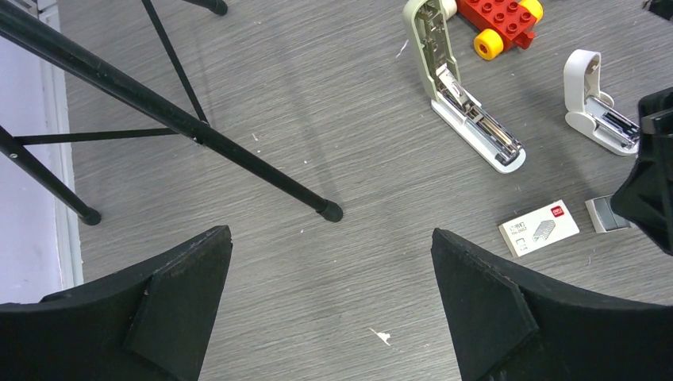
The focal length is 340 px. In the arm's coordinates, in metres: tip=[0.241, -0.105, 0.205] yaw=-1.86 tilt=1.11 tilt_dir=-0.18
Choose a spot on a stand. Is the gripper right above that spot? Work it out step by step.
Stand: pixel (167, 113)
Where the gripper would land: (372, 255)
Gap right in the image ≈ -0.109 m
Gap up in the image ≈ 0.078 m
Image right, in the arm's axes = (cos(yaw), sin(yaw)) = (cos(-1.86), sin(-1.86)) = (-0.285, -0.958)
Image up, in the arm's axes = (-sin(yaw), cos(yaw)) = (0.958, -0.285)
Move = gap right · image right + gap up · image up = -0.109 · (-0.285, -0.958) + 0.078 · (0.958, -0.285) = (0.106, 0.082) m
New position = tip + move = (0.241, -0.105) + (0.106, 0.082) = (0.347, -0.023) m
Length of the move = √(0.106² + 0.082²) = 0.134 m
Lined up (within 0.02 m)? 0.134 ≥ 0.02, so no
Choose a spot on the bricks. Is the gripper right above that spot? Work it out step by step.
Bricks: pixel (501, 16)
Where the gripper would land: (372, 255)
Gap right in the image ≈ 0.131 m
Gap up in the image ≈ 0.219 m
Image right, in the arm's axes = (cos(yaw), sin(yaw)) = (cos(-1.86), sin(-1.86)) = (-0.285, -0.958)
Image up, in the arm's axes = (-sin(yaw), cos(yaw)) = (0.958, -0.285)
Move = gap right · image right + gap up · image up = 0.131 · (-0.285, -0.958) + 0.219 · (0.958, -0.285) = (0.172, -0.188) m
New position = tip + move = (0.241, -0.105) + (0.172, -0.188) = (0.413, -0.293) m
Length of the move = √(0.172² + (-0.188)²) = 0.255 m
Lined up (within 0.02 m)? 0.255 ≥ 0.02, so no
